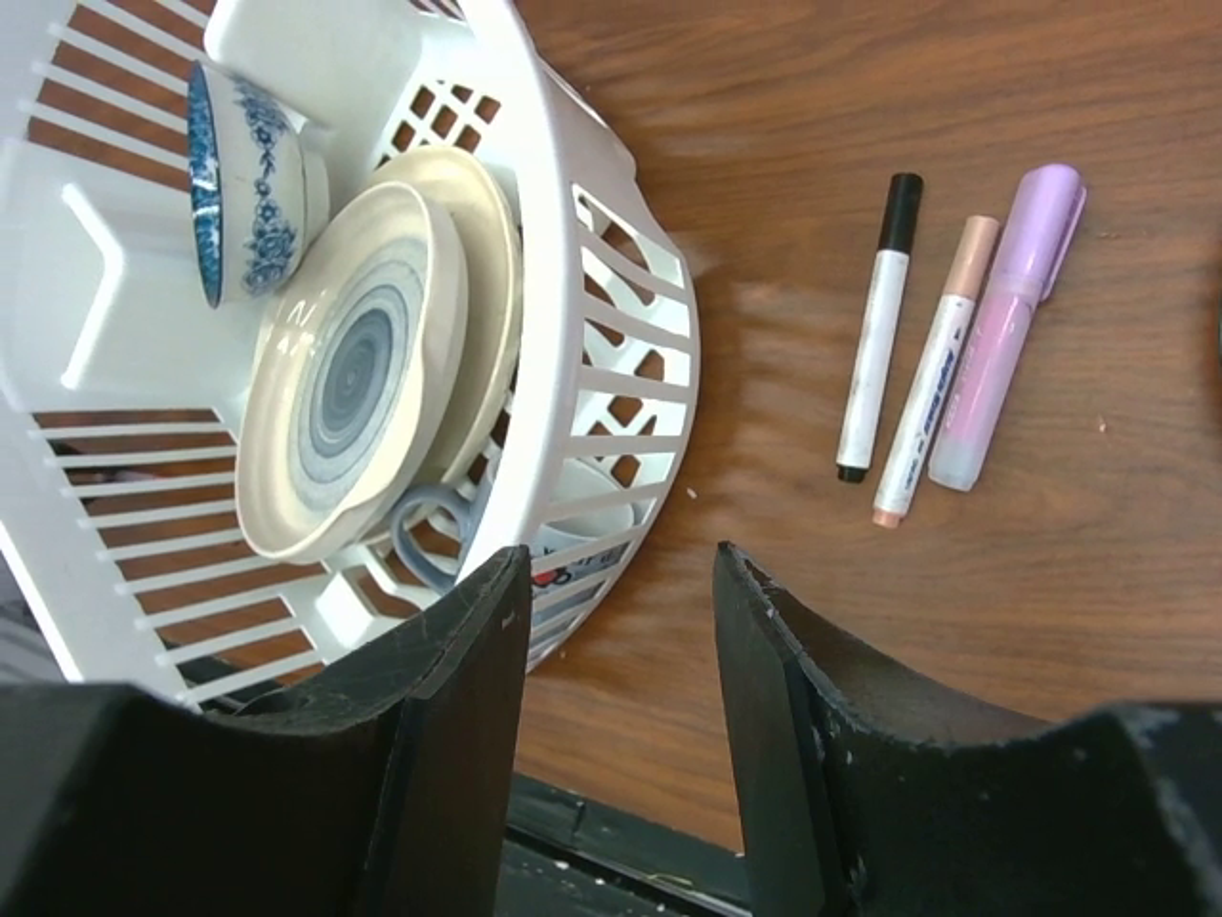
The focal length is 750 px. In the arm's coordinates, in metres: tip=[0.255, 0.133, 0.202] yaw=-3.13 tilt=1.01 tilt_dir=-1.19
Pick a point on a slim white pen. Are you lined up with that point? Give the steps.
Slim white pen: at (948, 333)
Going straight down, the gripper lands at: (850, 525)
Error right in the image ≈ 0.041 m
Error up in the image ≈ 0.075 m
Image right, in the arm's axes = (cos(yaw), sin(yaw)) = (cos(-3.13), sin(-3.13)) = (-1.000, -0.012)
Image up, in the arm's axes = (-sin(yaw), cos(yaw)) = (0.012, -1.000)
Move = error right × image right + error up × image up = 0.041 × (-1.000, -0.012) + 0.075 × (0.012, -1.000) = (-0.040, -0.075) m
Goal = tip + move = (0.255, 0.133) + (-0.040, -0.075) = (0.215, 0.058) m
Distance to move = √((-0.040)² + (-0.075)²) = 0.085 m
Lined up (within 0.02 m)? 0.085 ≥ 0.02, so no
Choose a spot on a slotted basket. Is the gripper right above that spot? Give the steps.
Slotted basket: at (125, 377)
Going straight down, the gripper lands at: (850, 525)
Error right in the image ≈ -0.391 m
Error up in the image ≈ 0.082 m
Image right, in the arm's axes = (cos(yaw), sin(yaw)) = (cos(-3.13), sin(-3.13)) = (-1.000, -0.012)
Image up, in the arm's axes = (-sin(yaw), cos(yaw)) = (0.012, -1.000)
Move = error right × image right + error up × image up = -0.391 × (-1.000, -0.012) + 0.082 × (0.012, -1.000) = (0.392, -0.077) m
Goal = tip + move = (0.255, 0.133) + (0.392, -0.077) = (0.647, 0.056) m
Distance to move = √(0.392² + (-0.077)²) = 0.399 m
Lined up (within 0.02 m)? 0.399 ≥ 0.02, so no
